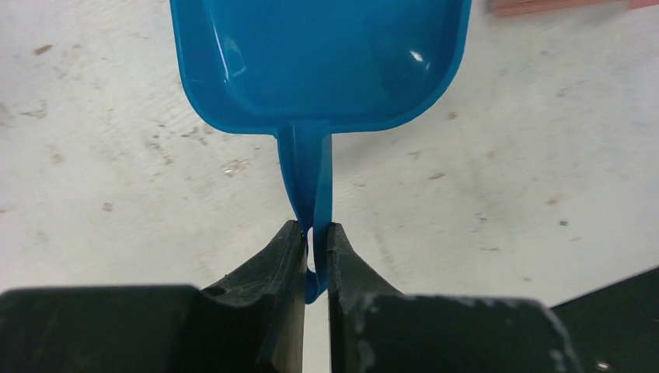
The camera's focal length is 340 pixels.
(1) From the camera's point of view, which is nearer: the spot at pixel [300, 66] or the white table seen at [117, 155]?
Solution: The spot at pixel [300, 66]
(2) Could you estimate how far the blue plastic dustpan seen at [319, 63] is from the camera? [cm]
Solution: 13.4 centimeters
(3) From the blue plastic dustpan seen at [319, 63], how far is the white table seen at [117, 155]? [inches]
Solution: 7.1 inches
